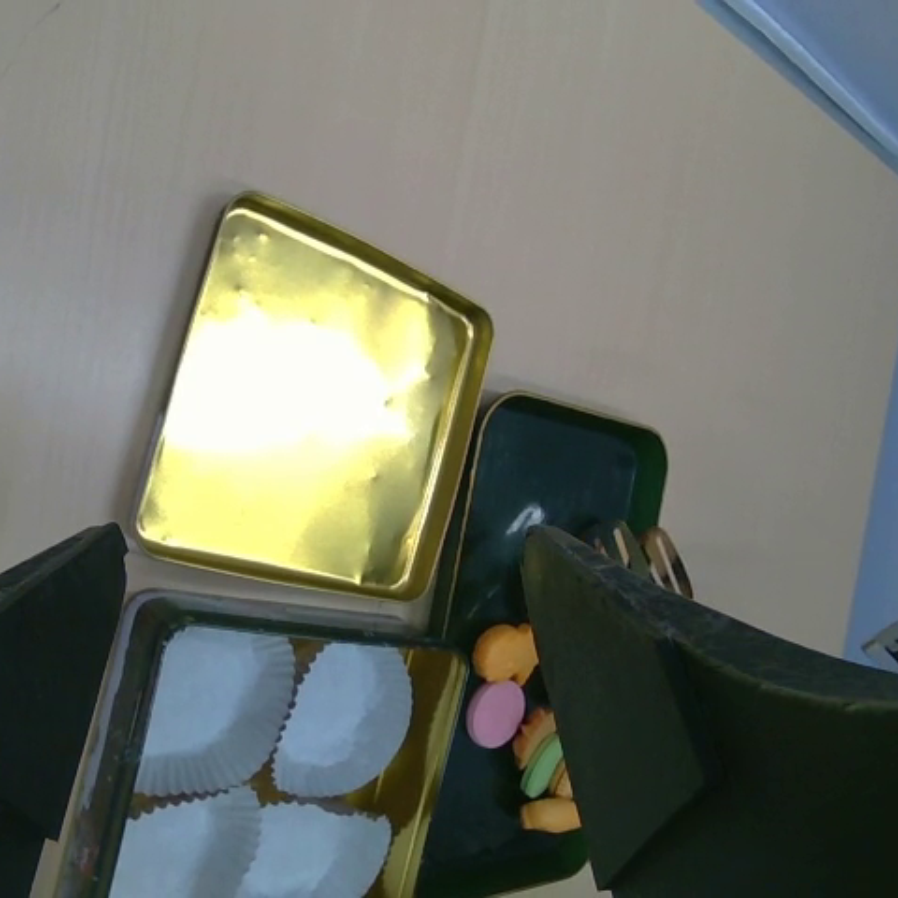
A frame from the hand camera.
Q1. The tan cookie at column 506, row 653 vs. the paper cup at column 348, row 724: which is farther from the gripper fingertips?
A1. tan cookie

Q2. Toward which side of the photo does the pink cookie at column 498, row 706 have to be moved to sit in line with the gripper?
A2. left

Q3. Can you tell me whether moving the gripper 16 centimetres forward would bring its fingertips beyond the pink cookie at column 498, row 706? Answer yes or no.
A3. yes

